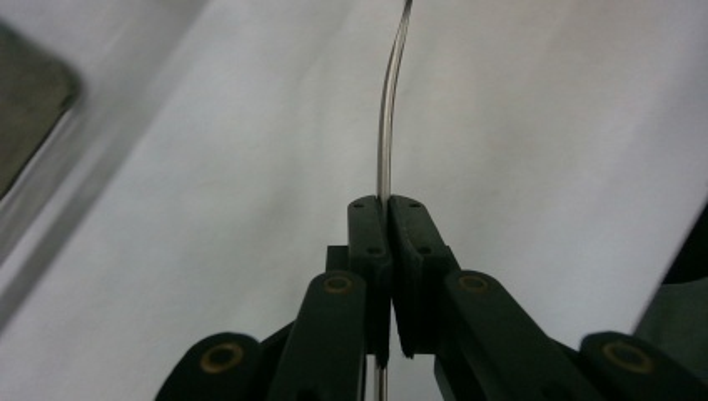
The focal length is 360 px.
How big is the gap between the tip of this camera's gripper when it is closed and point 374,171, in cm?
3.8

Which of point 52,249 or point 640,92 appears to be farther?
point 640,92

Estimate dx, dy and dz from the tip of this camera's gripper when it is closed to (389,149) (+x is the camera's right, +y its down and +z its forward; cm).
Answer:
(0.5, -2.8, 3.2)

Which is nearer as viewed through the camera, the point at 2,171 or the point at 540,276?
the point at 2,171

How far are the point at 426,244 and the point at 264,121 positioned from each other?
0.293 ft

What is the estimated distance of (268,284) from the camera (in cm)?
13.9

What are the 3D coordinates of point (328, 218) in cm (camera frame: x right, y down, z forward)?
(-1.0, 0.7, 14.3)

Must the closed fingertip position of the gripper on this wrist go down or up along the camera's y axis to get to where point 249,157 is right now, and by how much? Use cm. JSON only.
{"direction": "up", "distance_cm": 2.4}

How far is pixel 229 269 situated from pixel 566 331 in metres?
0.144

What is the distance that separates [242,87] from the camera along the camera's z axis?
0.140m

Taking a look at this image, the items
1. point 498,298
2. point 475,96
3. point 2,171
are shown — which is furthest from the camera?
point 475,96

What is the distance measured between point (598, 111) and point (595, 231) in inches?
2.11

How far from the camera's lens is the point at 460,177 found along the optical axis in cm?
15.1

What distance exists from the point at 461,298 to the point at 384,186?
7.3cm

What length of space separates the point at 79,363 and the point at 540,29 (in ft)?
0.741

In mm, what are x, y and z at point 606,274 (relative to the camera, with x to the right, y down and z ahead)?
(112, 33, 159)

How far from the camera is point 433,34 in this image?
150 mm

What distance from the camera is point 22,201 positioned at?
0.128 m

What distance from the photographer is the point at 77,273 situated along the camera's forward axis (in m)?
0.130

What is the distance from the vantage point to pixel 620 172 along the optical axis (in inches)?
6.34

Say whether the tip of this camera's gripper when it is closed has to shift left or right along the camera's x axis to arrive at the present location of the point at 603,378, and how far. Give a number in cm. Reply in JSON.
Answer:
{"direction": "right", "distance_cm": 2.6}

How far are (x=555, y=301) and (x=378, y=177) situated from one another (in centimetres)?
9.5

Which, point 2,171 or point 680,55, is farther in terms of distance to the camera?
point 680,55

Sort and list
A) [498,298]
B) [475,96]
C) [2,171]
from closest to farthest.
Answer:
1. [498,298]
2. [2,171]
3. [475,96]

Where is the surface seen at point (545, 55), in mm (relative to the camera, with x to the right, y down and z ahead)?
(83, -63, 157)

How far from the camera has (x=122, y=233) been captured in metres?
0.133

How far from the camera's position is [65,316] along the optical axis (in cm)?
12.9
